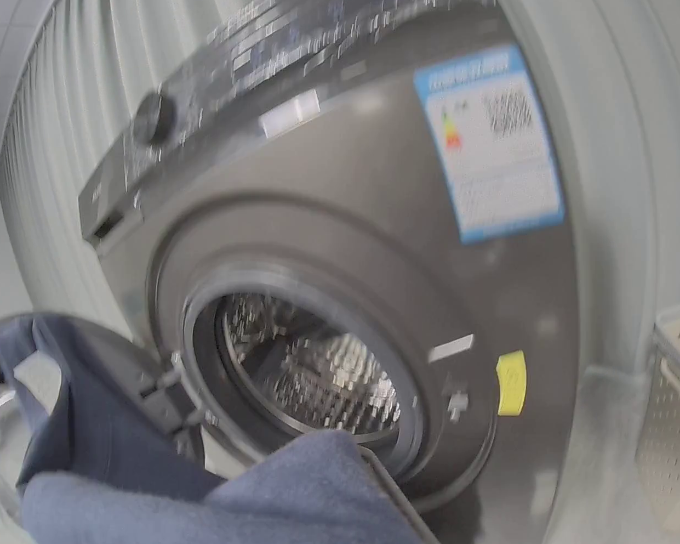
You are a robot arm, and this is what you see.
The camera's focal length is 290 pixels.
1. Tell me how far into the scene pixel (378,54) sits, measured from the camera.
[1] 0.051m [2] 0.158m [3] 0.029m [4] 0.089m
2
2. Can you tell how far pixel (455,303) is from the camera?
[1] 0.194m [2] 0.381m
1
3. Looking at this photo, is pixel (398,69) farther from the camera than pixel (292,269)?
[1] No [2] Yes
1
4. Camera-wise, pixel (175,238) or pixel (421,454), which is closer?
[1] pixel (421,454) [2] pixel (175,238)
1
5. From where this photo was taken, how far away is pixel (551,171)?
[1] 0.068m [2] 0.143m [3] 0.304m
2
